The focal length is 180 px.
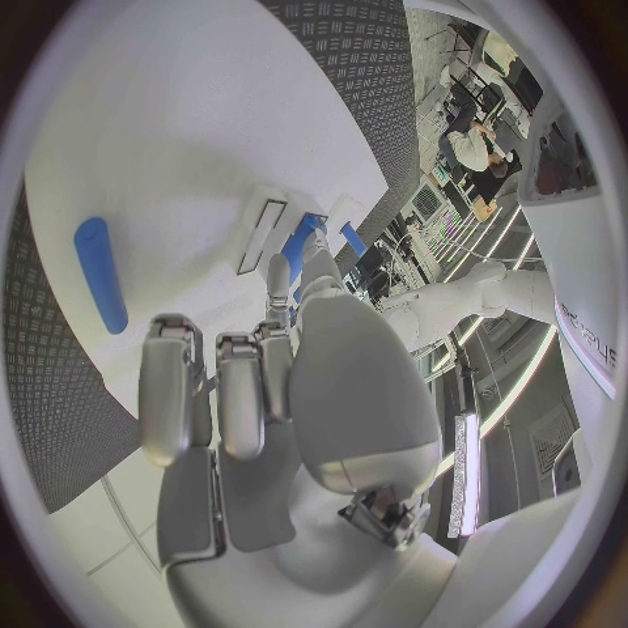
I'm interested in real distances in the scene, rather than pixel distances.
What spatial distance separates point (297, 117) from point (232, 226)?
0.069m

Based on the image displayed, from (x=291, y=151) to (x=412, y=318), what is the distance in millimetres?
340

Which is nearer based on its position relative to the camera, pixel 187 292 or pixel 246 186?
pixel 246 186

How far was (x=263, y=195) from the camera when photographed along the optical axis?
3.83 inches

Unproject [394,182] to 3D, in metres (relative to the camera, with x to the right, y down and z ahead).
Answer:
(0.167, -0.204, 0.283)

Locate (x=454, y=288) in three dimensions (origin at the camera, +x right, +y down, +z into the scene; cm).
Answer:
(34.4, -4.8, 33.0)

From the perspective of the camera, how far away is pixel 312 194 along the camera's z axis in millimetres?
144

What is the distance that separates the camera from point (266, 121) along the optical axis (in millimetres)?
69

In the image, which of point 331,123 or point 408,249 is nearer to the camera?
point 331,123

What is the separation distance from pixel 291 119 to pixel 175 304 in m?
0.127

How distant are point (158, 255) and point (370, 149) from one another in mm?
205

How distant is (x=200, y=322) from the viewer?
0.156m

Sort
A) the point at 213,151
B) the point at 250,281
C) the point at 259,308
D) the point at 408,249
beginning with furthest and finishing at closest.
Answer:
the point at 408,249 → the point at 259,308 → the point at 250,281 → the point at 213,151

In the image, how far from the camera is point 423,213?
192.8cm

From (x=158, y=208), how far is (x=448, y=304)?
0.472 metres

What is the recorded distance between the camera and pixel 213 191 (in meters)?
0.079

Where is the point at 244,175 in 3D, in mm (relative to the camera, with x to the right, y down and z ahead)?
(-36, -63, 85)

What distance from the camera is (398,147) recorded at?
18.3 cm

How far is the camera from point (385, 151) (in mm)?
172

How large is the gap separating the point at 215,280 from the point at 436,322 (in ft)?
1.351

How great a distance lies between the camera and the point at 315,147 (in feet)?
0.344

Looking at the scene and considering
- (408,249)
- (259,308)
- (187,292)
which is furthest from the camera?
(408,249)

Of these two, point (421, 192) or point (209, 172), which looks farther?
point (421, 192)
